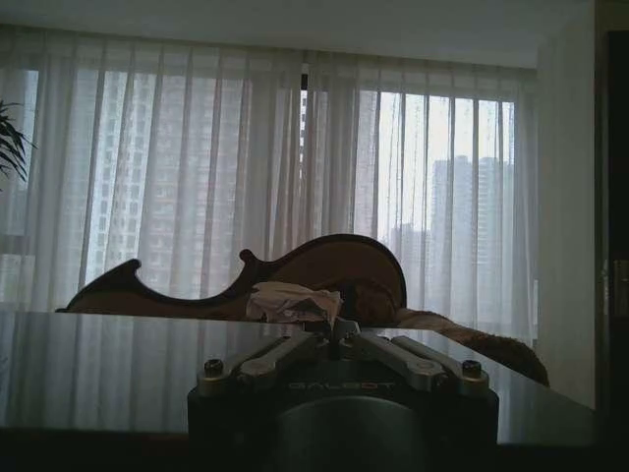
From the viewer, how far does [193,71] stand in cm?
255.1

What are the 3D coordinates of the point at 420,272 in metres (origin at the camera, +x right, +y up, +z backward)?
(0.736, -0.235, -2.551)

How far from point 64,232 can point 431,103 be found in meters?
2.57

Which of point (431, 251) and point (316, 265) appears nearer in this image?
point (316, 265)

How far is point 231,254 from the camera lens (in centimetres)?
247.0

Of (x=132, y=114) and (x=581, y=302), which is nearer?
(x=581, y=302)

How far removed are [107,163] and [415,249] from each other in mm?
2082

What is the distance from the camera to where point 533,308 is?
259.7 centimetres

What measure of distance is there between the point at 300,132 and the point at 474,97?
1.25m

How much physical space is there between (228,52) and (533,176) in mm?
2257

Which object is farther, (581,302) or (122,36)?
(122,36)

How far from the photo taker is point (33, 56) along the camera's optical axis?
98.31 inches

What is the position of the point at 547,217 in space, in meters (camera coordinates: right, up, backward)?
(1.274, 0.104, -2.035)

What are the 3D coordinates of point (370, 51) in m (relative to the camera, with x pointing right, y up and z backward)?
(0.380, 1.161, -2.392)

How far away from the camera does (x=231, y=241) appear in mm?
2477

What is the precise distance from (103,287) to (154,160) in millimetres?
989

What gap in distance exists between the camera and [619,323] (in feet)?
5.12

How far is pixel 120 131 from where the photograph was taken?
248.6 centimetres

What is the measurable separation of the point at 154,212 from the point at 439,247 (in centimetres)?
187.6

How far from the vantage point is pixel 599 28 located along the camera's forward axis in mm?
1764

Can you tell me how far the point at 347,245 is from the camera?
190.2cm
